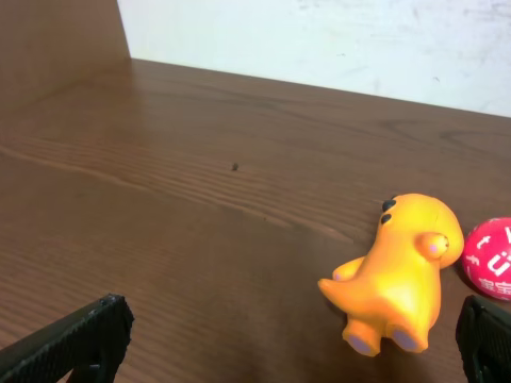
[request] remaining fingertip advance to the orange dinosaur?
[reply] Approximately 3.6 inches.
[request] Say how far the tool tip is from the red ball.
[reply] Approximately 8.6 inches.
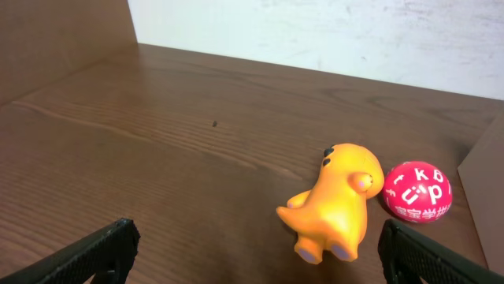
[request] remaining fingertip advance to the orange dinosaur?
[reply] Approximately 3.6 inches.
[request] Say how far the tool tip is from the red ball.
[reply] Approximately 8.6 inches.
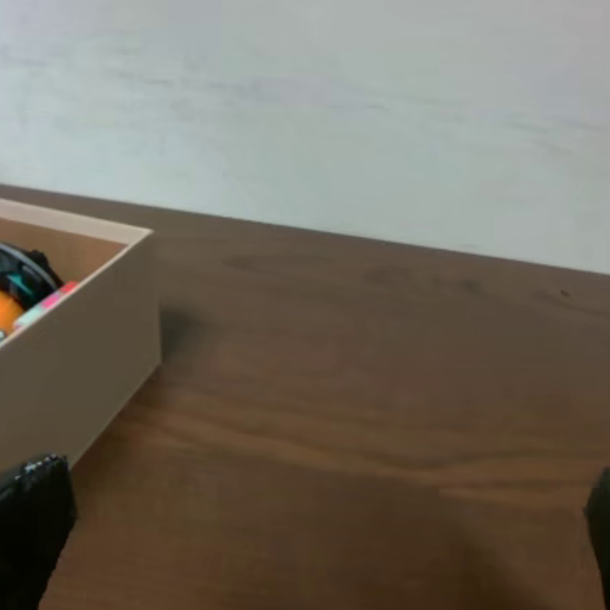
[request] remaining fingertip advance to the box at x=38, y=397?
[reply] Approximately 5.7 inches.
